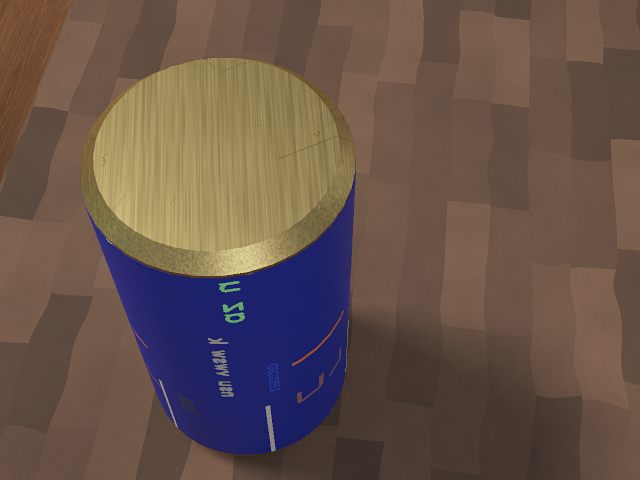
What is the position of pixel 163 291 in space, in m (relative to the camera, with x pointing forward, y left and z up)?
(0.211, 0.036, -0.012)

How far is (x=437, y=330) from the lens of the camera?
326 millimetres

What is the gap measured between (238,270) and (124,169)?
37 millimetres

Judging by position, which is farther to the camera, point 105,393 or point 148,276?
point 105,393

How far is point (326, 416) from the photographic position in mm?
302

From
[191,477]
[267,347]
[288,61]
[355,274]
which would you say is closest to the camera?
[267,347]

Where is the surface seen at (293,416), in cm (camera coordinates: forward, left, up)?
(28.0, 0.8, -5.4)

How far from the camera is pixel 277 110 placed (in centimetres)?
22.2

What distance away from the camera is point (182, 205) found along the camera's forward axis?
207mm

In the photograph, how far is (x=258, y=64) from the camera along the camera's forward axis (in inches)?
9.06

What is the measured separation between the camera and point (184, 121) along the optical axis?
0.722 ft

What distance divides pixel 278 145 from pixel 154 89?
0.036 meters

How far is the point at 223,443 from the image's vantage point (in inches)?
11.39

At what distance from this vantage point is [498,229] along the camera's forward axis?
349 mm

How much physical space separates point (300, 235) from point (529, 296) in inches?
6.04

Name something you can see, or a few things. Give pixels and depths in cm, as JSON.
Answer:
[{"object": "can", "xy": [229, 244], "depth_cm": 20.1}]

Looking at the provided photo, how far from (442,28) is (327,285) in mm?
214

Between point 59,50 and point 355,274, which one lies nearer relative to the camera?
point 355,274
